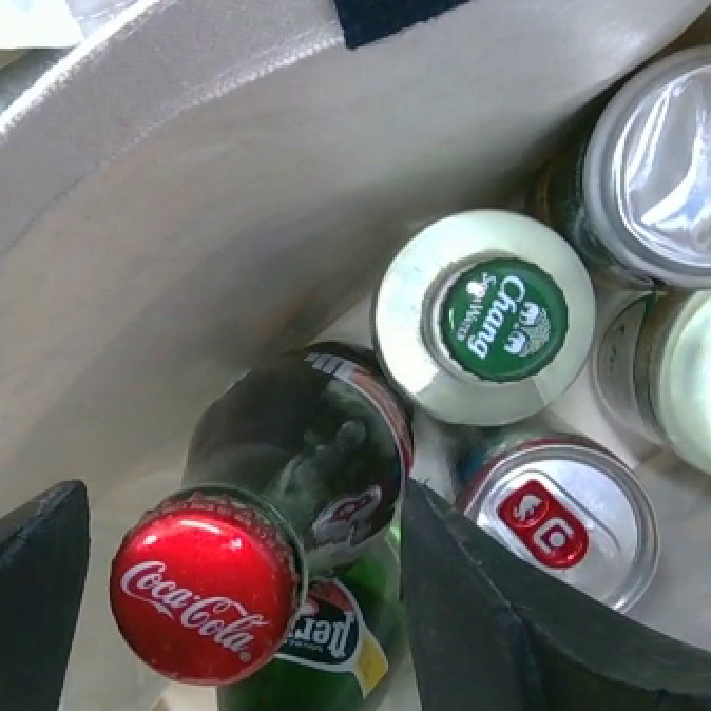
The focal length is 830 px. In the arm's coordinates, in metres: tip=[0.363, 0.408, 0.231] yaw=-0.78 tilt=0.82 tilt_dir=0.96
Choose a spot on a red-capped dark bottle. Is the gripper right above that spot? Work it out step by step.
Red-capped dark bottle: pixel (302, 454)
Spot straight below the gripper: (240, 499)
Error right in the picture ≈ 0.007 m
Error up in the picture ≈ 0.004 m
Picture right, in the arm's axes = (cos(yaw), sin(yaw)) = (cos(-0.78), sin(-0.78)) = (0.711, -0.703)
Picture up, in the arm's axes = (-sin(yaw), cos(yaw)) = (0.703, 0.711)
Move = error right × picture right + error up × picture up = 0.007 × (0.711, -0.703) + 0.004 × (0.703, 0.711) = (0.008, -0.002) m
Goal = tip + move = (0.363, 0.408) + (0.008, -0.002) = (0.371, 0.406) m
Distance to move = √(0.008² + (-0.002)²) = 0.008 m
Lined up (within 0.02 m)? 0.008 < 0.02, so yes
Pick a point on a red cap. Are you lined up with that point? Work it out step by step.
Red cap: pixel (203, 591)
Spot straight below the gripper: (240, 499)
Error right in the picture ≈ 0.002 m
Error up in the picture ≈ -0.006 m
Picture right, in the arm's axes = (cos(yaw), sin(yaw)) = (cos(-0.78), sin(-0.78)) = (0.711, -0.703)
Picture up, in the arm's axes = (-sin(yaw), cos(yaw)) = (0.703, 0.711)
Move = error right × picture right + error up × picture up = 0.002 × (0.711, -0.703) + (-0.006) × (0.703, 0.711) = (-0.003, -0.006) m
Goal = tip + move = (0.363, 0.408) + (-0.003, -0.006) = (0.360, 0.402) m
Distance to move = √((-0.003)² + (-0.006)²) = 0.007 m
Lined up (within 0.02 m)? 0.007 < 0.02, so yes
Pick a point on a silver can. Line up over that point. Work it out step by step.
Silver can: pixel (555, 496)
Spot straight below the gripper: (240, 499)
Error right in the picture ≈ 0.067 m
Error up in the picture ≈ -0.012 m
Picture right, in the arm's axes = (cos(yaw), sin(yaw)) = (cos(-0.78), sin(-0.78)) = (0.711, -0.703)
Picture up, in the arm's axes = (-sin(yaw), cos(yaw)) = (0.703, 0.711)
Move = error right × picture right + error up × picture up = 0.067 × (0.711, -0.703) + (-0.012) × (0.703, 0.711) = (0.039, -0.056) m
Goal = tip + move = (0.363, 0.408) + (0.039, -0.056) = (0.402, 0.352) m
Distance to move = √(0.039² + (-0.056)²) = 0.068 m
Lined up before the move (within 0.02 m)? 0.068 ≥ 0.02, so no
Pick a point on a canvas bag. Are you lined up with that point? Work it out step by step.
Canvas bag: pixel (207, 180)
Spot straight below the gripper: (240, 499)
Error right in the picture ≈ -0.008 m
Error up in the picture ≈ 0.058 m
Picture right, in the arm's axes = (cos(yaw), sin(yaw)) = (cos(-0.78), sin(-0.78)) = (0.711, -0.703)
Picture up, in the arm's axes = (-sin(yaw), cos(yaw)) = (0.703, 0.711)
Move = error right × picture right + error up × picture up = -0.008 × (0.711, -0.703) + 0.058 × (0.703, 0.711) = (0.035, 0.047) m
Goal = tip + move = (0.363, 0.408) + (0.035, 0.047) = (0.398, 0.455) m
Distance to move = √(0.035² + 0.047²) = 0.059 m
Lined up (within 0.02 m)? 0.059 ≥ 0.02, so no
